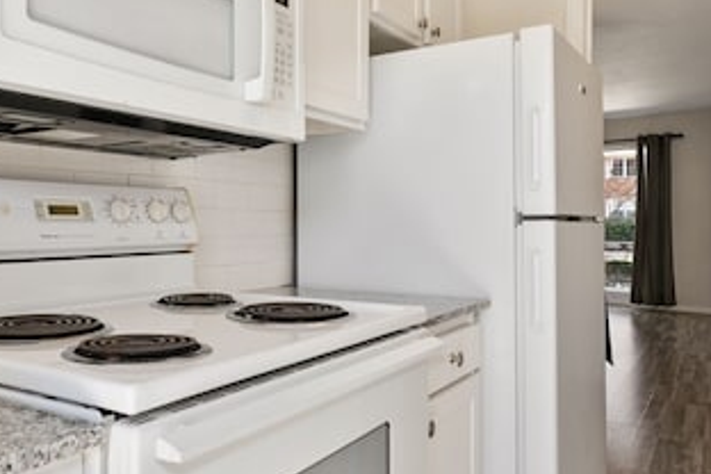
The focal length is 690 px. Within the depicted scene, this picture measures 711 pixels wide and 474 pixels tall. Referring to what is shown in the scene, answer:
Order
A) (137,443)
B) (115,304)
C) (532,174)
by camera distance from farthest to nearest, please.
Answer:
(532,174) > (115,304) > (137,443)

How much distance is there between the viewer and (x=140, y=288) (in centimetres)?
152

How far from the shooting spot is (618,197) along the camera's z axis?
9.64 meters

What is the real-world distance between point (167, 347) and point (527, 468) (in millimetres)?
1287

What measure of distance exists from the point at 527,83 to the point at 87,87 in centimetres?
122

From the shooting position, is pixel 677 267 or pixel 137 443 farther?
pixel 677 267

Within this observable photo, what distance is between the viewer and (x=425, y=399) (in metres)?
1.41

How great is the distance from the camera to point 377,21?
2.02m

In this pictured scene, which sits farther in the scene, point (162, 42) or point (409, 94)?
point (409, 94)

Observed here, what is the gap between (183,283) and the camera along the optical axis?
1.64 meters

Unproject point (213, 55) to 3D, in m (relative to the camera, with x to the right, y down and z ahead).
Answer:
(-0.27, -0.34, 1.23)

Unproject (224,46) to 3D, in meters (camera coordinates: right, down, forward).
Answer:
(-0.25, -0.36, 1.26)

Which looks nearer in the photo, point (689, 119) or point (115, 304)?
point (115, 304)

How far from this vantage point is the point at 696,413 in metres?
4.28

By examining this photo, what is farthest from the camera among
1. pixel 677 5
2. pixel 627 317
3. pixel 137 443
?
pixel 627 317

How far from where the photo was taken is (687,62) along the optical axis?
19.9 ft

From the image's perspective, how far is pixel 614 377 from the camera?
16.8ft

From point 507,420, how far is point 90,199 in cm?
121

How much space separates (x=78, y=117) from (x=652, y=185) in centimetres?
853

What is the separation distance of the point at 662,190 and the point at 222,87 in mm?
8314

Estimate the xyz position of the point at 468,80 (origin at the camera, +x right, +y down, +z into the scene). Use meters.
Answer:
(0.30, -0.43, 1.90)

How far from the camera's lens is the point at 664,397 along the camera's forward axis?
4614 mm

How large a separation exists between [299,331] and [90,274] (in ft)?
1.74
